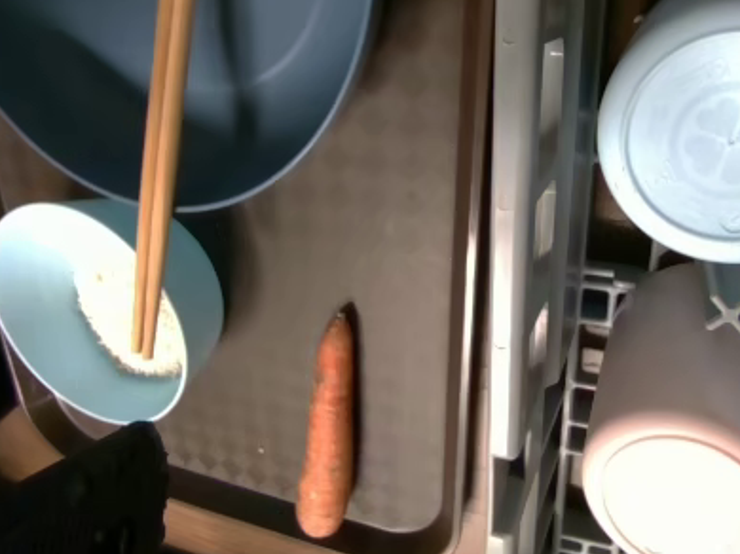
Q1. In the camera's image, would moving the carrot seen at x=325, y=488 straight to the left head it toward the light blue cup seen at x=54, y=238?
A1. Yes

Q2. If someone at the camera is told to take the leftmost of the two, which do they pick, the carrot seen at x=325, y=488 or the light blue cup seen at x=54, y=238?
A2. The light blue cup

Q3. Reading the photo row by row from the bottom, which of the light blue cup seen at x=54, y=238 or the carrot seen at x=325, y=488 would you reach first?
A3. The carrot

